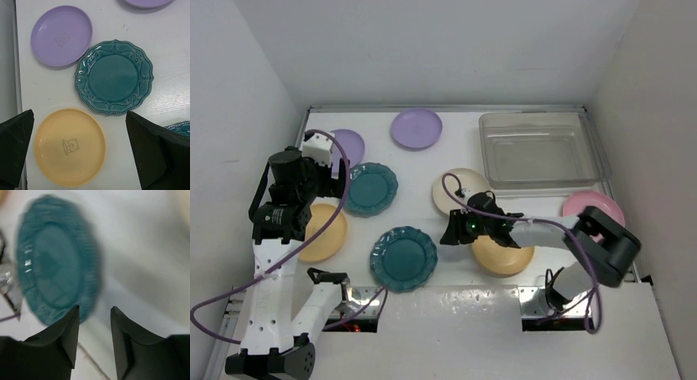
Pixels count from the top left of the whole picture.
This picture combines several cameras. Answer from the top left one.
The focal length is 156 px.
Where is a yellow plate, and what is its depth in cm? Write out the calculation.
Pixel: (69, 146)
Edge pixels: (35, 147), (105, 147)
Size in the image = 105 − 35 = 70 px
Physical size ≈ 19.3 cm
Distance from the camera = focal length × physical size / size in the image = 156 × 19.3 / 70 = 43.0 cm
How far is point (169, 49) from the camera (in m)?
0.411
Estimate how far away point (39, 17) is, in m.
0.485
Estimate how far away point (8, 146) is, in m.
0.099
